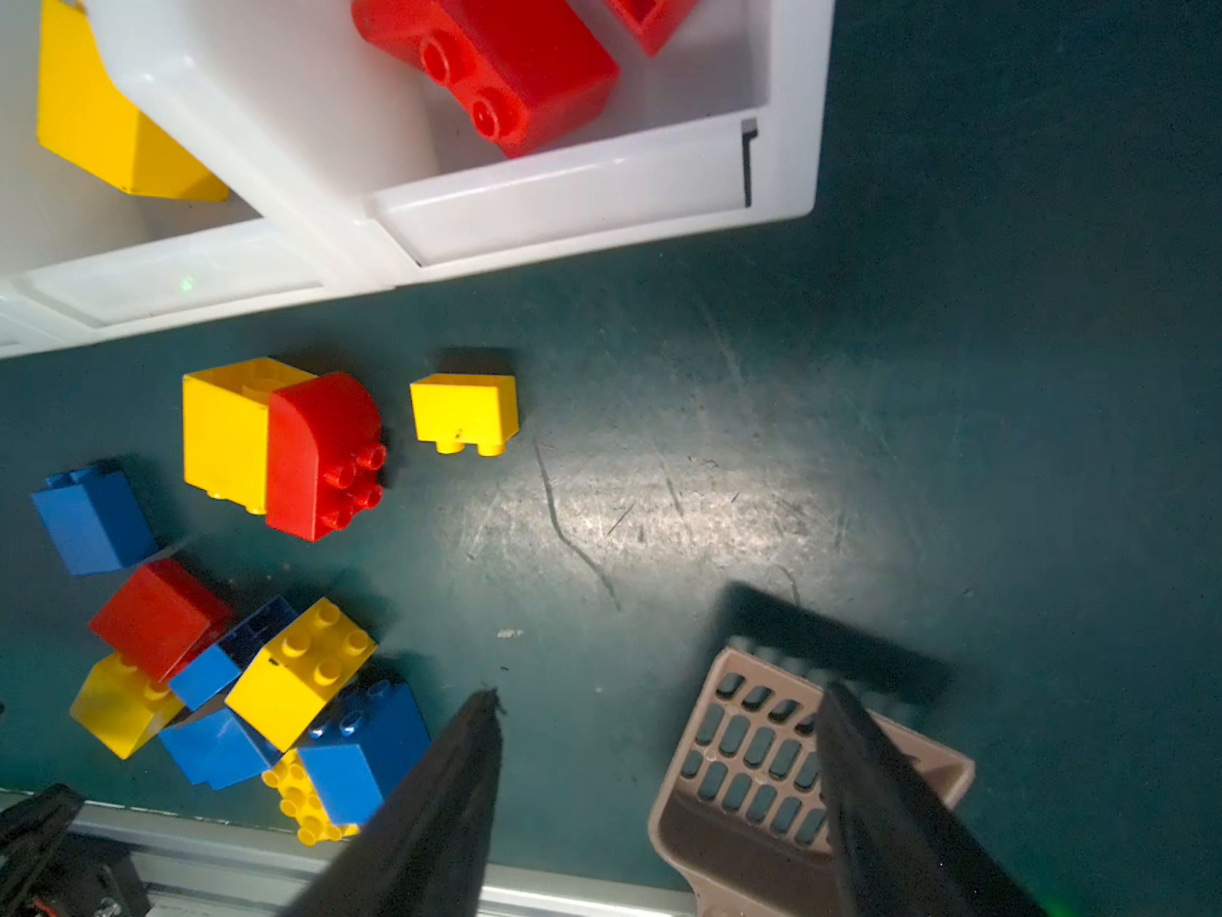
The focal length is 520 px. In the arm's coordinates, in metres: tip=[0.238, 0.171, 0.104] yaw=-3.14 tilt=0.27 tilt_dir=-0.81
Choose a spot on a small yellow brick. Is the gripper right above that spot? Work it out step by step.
Small yellow brick: at (310, 660)
Spot straight below the gripper: (690, 505)
Gap right in the image ≈ -0.146 m
Gap up in the image ≈ -0.063 m
Image right, in the arm's axes = (cos(yaw), sin(yaw)) = (cos(-3.14), sin(-3.14)) = (-1.000, -0.002)
Image up, in the arm's axes = (-sin(yaw), cos(yaw)) = (0.002, -1.000)
Move = gap right · image right + gap up · image up = -0.146 · (-1.000, -0.002) + (-0.063) · (0.002, -1.000) = (0.146, 0.063) m
Goal = tip + move = (0.238, 0.171) + (0.146, 0.063) = (0.384, 0.234) m
Distance to move = √(0.146² + 0.063²) = 0.159 m
Lined up (within 0.02 m)? 0.159 ≥ 0.02, so no
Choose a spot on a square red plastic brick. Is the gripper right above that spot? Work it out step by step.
Square red plastic brick: at (163, 619)
Spot straight below the gripper: (690, 505)
Gap right in the image ≈ -0.224 m
Gap up in the image ≈ -0.060 m
Image right, in the arm's axes = (cos(yaw), sin(yaw)) = (cos(-3.14), sin(-3.14)) = (-1.000, -0.002)
Image up, in the arm's axes = (-sin(yaw), cos(yaw)) = (0.002, -1.000)
Move = gap right · image right + gap up · image up = -0.224 · (-1.000, -0.002) + (-0.060) · (0.002, -1.000) = (0.224, 0.060) m
Goal = tip + move = (0.238, 0.171) + (0.224, 0.060) = (0.462, 0.231) m
Distance to move = √(0.224² + 0.060²) = 0.232 m
Lined up (within 0.02 m)? 0.232 ≥ 0.02, so no
